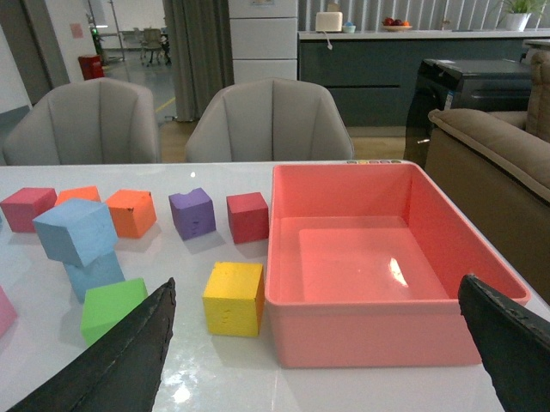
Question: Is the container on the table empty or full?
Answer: It is empty.

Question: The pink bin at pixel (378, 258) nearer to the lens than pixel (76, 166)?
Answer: Yes

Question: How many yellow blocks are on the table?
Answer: one

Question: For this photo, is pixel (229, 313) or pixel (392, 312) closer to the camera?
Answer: pixel (392, 312)

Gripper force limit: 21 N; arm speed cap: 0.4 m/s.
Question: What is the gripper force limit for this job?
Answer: 21 N

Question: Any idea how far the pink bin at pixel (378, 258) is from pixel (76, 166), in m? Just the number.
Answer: 0.783

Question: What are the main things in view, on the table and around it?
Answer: colored blocks, a plastic bin, chairs, a sofa, cabinets

